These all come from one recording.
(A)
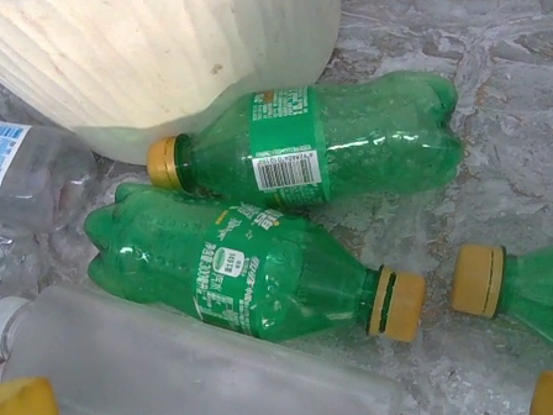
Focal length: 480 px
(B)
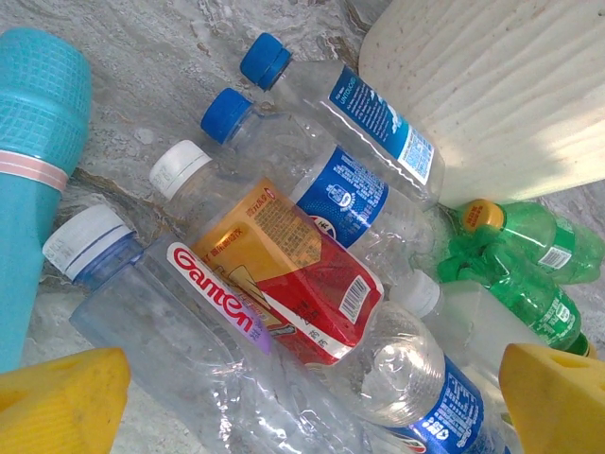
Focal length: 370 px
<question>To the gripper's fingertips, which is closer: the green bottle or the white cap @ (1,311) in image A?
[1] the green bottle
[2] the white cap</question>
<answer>[1]</answer>
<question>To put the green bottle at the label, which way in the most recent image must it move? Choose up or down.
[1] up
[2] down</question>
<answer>[1]</answer>
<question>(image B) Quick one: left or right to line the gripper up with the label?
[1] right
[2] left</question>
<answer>[1]</answer>
